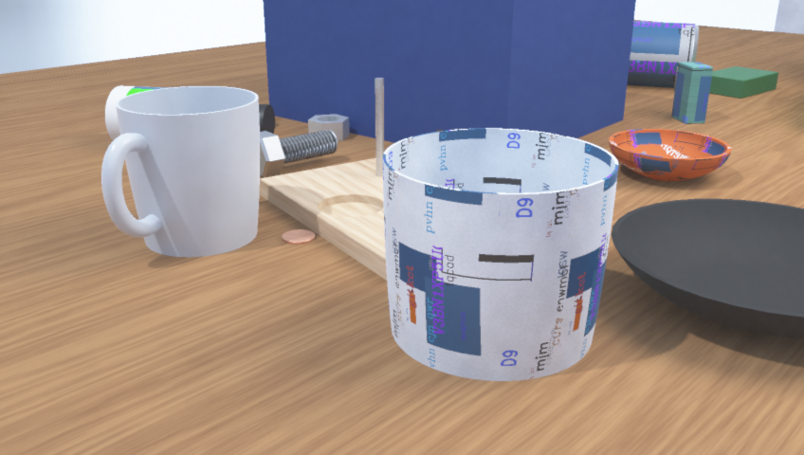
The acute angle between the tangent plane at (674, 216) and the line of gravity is 40°.
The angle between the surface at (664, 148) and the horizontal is 42°.
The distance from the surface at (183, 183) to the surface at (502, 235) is 0.204 metres.
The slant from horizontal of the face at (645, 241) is 42°.
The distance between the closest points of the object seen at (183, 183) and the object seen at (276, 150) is 0.074 metres.
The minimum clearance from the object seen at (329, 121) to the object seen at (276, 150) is 0.048 metres.
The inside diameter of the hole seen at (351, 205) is 0.042 metres.
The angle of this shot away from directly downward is 69°.
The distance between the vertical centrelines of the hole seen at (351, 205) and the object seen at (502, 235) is 0.155 metres.
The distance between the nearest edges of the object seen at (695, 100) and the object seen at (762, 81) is 0.121 metres.
